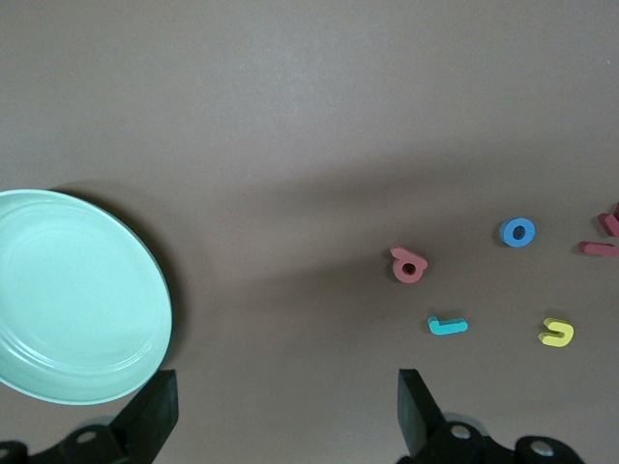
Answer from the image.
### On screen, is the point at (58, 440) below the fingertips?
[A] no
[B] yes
B

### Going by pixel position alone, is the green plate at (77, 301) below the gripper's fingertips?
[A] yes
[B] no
B

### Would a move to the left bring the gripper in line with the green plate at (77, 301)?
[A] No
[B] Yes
B

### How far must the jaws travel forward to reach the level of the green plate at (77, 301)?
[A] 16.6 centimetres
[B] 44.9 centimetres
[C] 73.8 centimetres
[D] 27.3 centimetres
A

